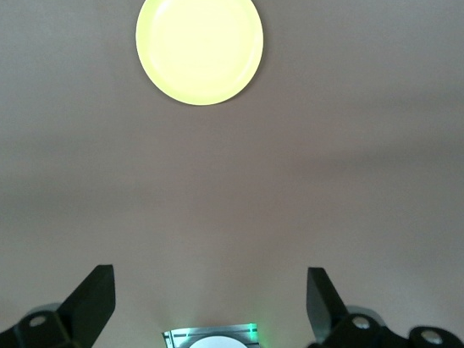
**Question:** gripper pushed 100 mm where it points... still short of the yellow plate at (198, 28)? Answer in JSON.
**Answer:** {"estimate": true}

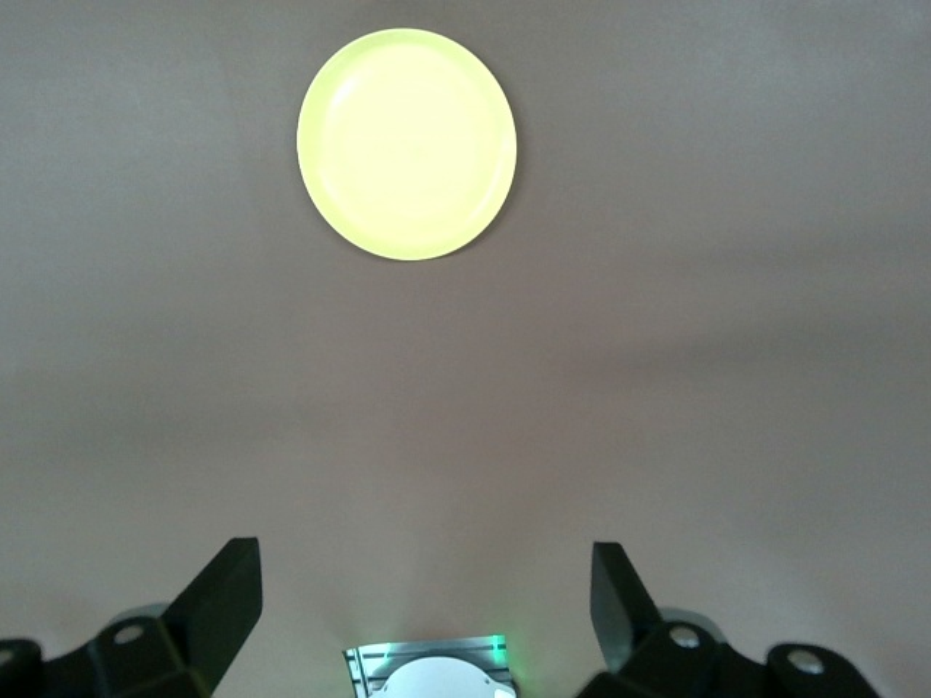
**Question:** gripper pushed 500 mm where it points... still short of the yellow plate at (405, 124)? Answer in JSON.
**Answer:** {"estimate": false}

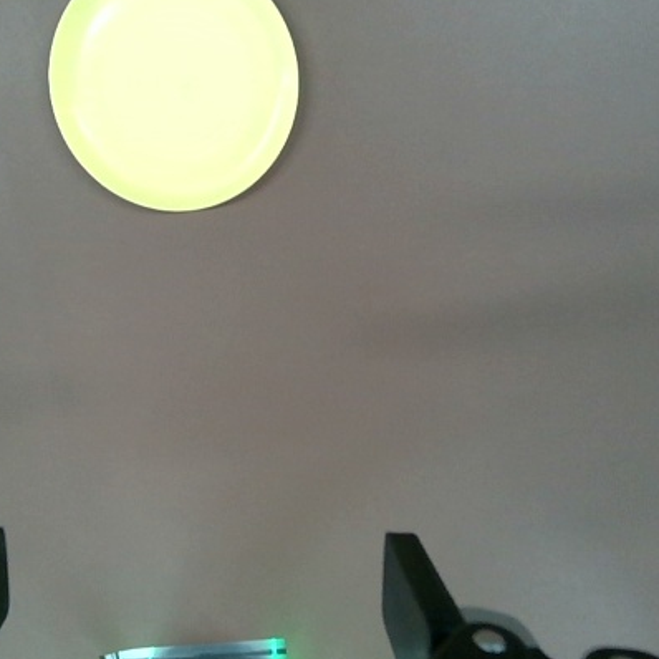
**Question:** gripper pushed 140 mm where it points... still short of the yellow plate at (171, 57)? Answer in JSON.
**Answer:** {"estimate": true}

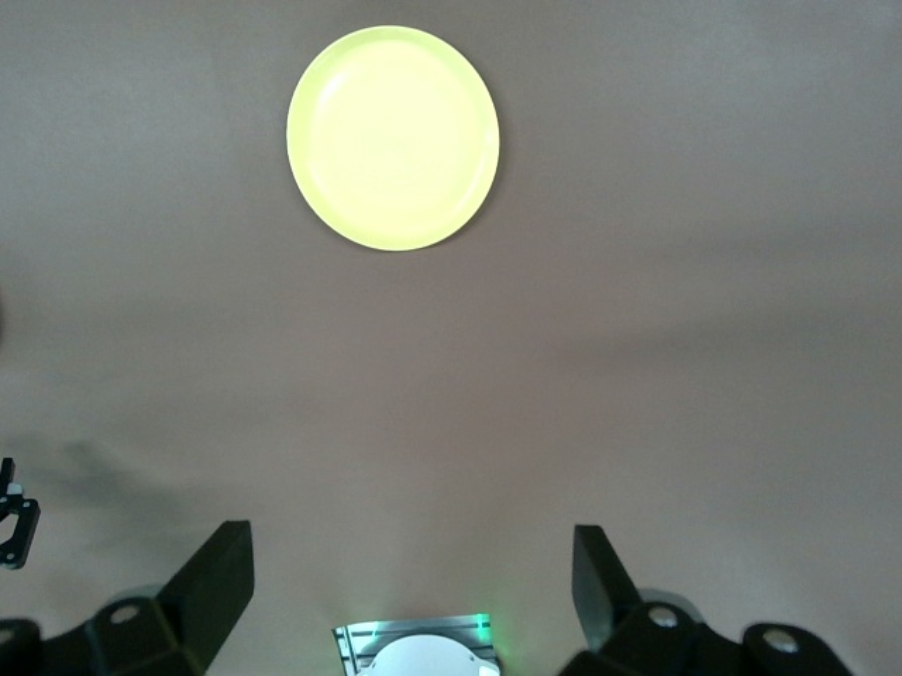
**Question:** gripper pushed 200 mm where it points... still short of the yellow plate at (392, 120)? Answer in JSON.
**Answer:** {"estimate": true}

